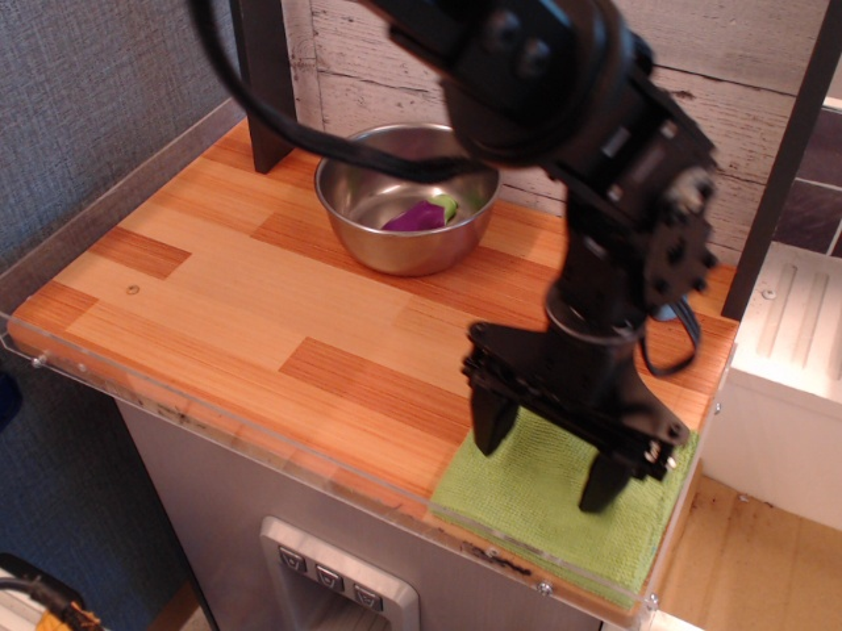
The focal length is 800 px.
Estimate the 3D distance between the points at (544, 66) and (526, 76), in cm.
0.5
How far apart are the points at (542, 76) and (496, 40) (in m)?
0.020
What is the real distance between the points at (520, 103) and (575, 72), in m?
0.014
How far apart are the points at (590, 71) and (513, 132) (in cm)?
2.2
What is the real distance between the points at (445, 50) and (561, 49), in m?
0.034
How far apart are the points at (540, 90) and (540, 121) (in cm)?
0.7
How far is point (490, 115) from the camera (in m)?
0.195
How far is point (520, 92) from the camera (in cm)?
18.6
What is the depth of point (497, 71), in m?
0.178
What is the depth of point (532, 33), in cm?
17.8
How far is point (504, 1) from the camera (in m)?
0.168
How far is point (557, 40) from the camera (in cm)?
18.4
